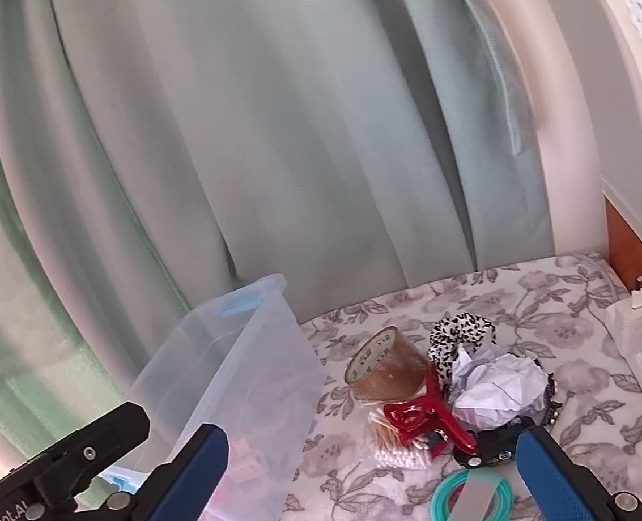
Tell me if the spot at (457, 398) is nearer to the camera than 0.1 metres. no
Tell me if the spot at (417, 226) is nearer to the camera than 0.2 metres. no
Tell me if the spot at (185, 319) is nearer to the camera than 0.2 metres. no
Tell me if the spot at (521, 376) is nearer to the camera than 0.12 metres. no
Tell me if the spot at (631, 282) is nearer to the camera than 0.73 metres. yes
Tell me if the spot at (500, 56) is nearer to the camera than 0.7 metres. yes
